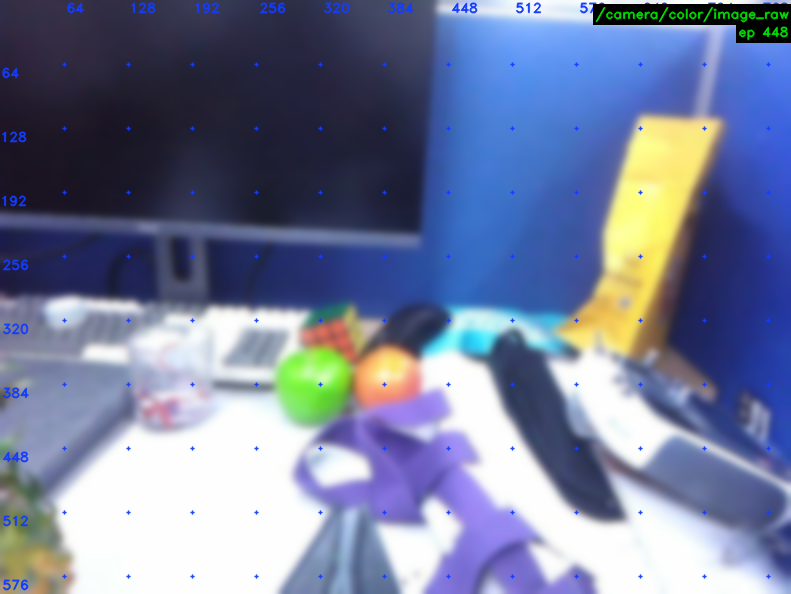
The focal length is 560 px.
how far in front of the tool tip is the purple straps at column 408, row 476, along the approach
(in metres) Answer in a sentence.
I'd say 0.250 metres.
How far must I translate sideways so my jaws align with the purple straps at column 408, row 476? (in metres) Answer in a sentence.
That's 0.008 metres to the right.
